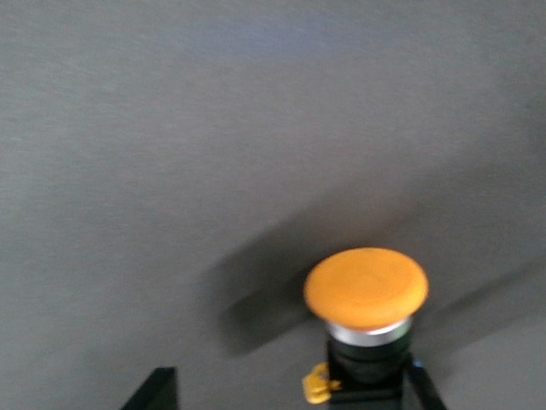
Jaw opening for the yellow-capped button at (365, 288)?
[A] 2.7 cm
[B] 4.0 cm
Answer: [B]
